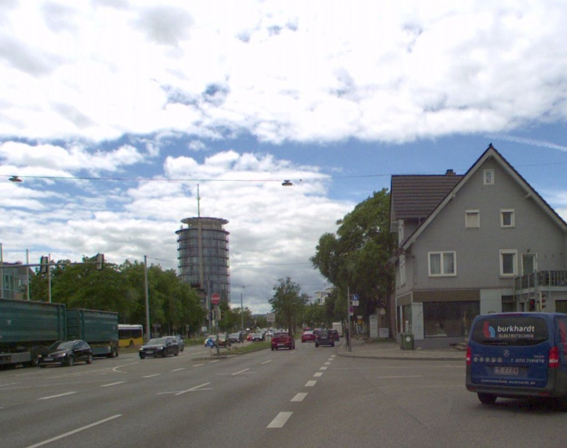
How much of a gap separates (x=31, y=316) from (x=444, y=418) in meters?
29.5

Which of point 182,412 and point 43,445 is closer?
point 43,445

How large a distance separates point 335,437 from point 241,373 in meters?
12.6

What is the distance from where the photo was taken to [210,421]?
8.49 metres

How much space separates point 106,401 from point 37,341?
76.0ft

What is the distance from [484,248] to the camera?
30.1 meters

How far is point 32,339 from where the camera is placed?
1253 inches

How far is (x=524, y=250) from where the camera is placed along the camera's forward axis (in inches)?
1175

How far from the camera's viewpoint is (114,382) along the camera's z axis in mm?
16972

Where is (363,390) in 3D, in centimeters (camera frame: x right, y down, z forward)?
(201, 404, 1228)

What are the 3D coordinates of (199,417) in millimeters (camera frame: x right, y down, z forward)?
(-1459, 3372, 9030)

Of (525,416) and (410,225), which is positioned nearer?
(525,416)

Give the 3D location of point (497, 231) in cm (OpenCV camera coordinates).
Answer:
(1304, 30, 3022)

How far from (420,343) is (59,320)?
23.1m

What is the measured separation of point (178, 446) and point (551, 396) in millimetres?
6181

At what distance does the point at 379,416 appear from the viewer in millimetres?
8434

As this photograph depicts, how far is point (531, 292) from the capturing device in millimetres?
26821

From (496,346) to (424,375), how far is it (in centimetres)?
765

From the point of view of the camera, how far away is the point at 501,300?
2941cm

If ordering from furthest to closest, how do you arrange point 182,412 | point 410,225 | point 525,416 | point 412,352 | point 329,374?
1. point 410,225
2. point 412,352
3. point 329,374
4. point 182,412
5. point 525,416

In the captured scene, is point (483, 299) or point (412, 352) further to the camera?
point (483, 299)

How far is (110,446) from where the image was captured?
7068mm

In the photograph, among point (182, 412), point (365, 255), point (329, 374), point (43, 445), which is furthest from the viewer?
point (365, 255)
